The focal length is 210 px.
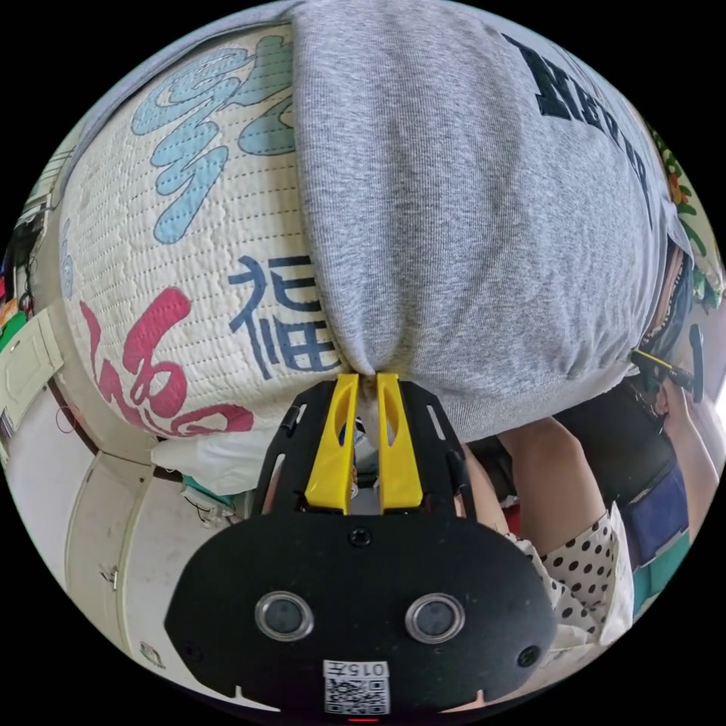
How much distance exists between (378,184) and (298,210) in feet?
0.180

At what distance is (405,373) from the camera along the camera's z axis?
7.26 inches

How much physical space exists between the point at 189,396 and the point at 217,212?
0.156 m

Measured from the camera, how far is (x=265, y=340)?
0.156 meters

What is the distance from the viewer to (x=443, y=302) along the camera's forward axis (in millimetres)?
147

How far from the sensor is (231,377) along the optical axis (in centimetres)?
16.3

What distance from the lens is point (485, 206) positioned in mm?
108

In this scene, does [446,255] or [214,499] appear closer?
[446,255]

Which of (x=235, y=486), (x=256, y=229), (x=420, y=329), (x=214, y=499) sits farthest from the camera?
(x=214, y=499)

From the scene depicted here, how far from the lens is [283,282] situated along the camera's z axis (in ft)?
0.447

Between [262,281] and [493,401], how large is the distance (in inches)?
9.73

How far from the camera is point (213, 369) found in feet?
0.495

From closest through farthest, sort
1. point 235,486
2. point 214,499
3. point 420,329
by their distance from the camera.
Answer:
point 420,329 < point 235,486 < point 214,499

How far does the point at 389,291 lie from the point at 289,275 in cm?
7.2

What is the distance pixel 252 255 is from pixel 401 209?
0.104 m

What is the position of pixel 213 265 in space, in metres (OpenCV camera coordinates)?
(-0.106, -0.074, 0.115)

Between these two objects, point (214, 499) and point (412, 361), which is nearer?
point (412, 361)

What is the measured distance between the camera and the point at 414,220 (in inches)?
4.57

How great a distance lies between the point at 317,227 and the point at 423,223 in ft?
0.225

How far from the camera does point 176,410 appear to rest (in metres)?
0.158

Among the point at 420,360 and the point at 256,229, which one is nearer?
the point at 256,229

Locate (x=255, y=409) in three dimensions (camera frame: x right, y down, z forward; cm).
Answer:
(-11.8, 4.1, 20.6)

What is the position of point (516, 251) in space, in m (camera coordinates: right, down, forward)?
(0.115, -0.091, 0.123)
